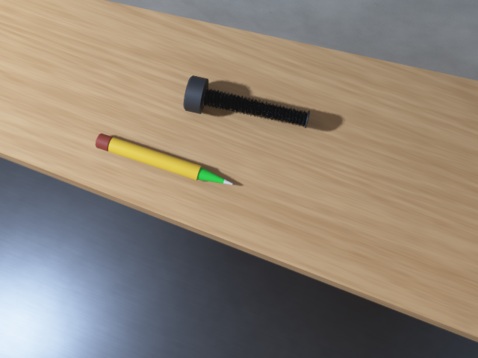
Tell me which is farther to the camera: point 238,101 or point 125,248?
point 125,248

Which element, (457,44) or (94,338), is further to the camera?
(94,338)

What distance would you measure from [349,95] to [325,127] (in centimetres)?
3.7

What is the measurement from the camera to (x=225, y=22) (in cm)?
56.5

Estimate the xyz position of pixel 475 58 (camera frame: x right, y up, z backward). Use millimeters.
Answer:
(193, 99, -524)

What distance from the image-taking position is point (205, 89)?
534mm

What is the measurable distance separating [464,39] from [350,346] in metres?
0.922

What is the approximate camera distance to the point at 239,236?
525mm

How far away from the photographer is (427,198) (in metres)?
0.533

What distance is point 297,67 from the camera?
1.847 feet

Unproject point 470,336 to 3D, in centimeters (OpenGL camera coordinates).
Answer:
(18.7, -12.7, -51.7)

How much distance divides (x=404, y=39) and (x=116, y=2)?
0.256 m

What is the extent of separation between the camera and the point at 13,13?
0.577m

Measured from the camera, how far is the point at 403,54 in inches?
21.51

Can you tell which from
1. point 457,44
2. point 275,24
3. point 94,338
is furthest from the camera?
point 94,338

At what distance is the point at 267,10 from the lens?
0.529 m

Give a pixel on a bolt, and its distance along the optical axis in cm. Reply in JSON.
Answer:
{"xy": [238, 104], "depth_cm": 53.4}

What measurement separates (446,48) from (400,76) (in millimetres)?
52
